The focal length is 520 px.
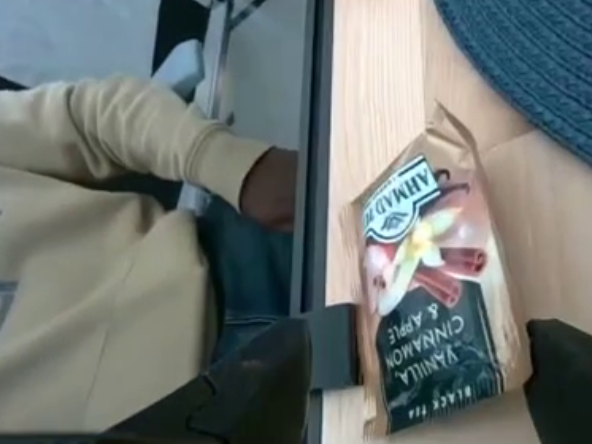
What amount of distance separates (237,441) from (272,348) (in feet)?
0.078

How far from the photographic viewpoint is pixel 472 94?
0.543ft

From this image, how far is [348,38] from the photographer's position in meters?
0.227

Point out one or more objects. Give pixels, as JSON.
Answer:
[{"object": "tea sachet", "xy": [430, 290]}]

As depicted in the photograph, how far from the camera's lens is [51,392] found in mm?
379

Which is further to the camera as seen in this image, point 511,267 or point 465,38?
point 465,38

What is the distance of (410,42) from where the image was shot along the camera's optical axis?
193 millimetres

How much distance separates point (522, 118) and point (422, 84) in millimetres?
45

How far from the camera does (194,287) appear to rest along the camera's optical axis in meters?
0.437

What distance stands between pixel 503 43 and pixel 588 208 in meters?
0.060

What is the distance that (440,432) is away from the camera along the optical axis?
14.8 centimetres

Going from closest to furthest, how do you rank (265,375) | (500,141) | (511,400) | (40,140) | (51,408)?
1. (265,375)
2. (511,400)
3. (500,141)
4. (51,408)
5. (40,140)

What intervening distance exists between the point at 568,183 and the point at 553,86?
0.028 metres

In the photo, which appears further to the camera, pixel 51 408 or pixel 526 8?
pixel 51 408

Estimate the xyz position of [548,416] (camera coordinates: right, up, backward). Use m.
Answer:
(0.045, -0.035, -0.084)

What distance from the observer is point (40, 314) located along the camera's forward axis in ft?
1.305

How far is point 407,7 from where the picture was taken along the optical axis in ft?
0.653

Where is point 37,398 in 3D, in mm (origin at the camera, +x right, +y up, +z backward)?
(-179, -124, -375)
